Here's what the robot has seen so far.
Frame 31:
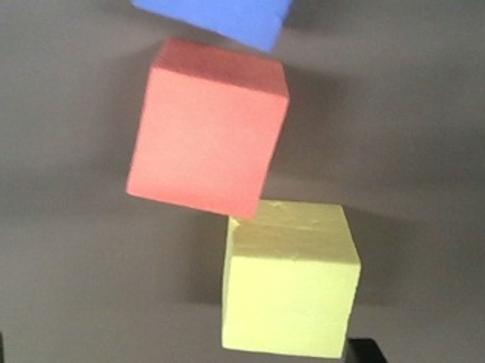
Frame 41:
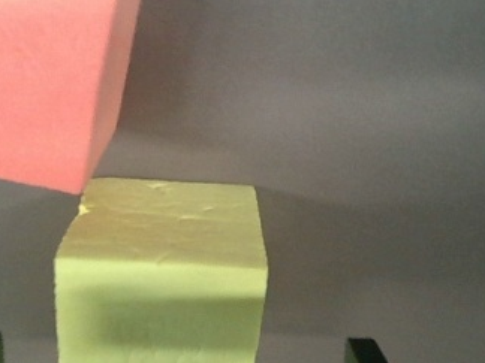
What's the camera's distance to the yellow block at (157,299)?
16.9 centimeters
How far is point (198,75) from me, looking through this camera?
20.3 centimeters
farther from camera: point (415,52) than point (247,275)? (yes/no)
yes
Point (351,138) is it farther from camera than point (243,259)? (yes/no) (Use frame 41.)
yes
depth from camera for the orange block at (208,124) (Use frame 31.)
24.6 centimeters
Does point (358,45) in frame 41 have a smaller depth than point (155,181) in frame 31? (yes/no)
yes
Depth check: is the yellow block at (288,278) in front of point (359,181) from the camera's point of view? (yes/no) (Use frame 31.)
yes
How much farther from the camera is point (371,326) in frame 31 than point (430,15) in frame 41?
17.2 centimeters
